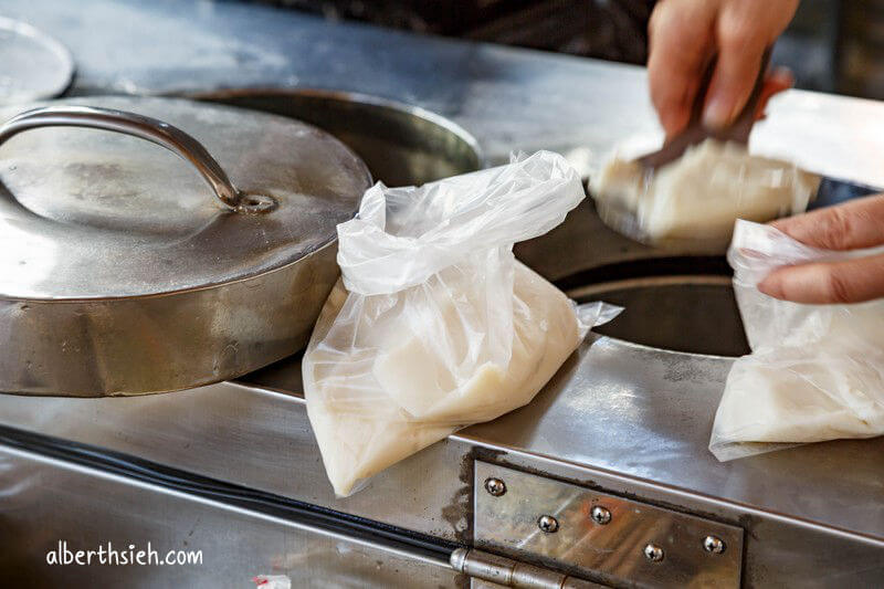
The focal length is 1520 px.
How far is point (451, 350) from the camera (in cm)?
66.7
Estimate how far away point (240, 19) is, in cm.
113.6
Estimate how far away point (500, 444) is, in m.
0.655
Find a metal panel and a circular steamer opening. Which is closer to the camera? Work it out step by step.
Metal panel: pixel (602, 538), depth ~ 65.5 cm
Circular steamer opening: pixel (667, 305), depth ~ 87.0 cm
Depths: 65.5 < 87.0
Closer: metal panel
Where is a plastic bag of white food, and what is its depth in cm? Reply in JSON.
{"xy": [439, 314], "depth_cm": 67.6}
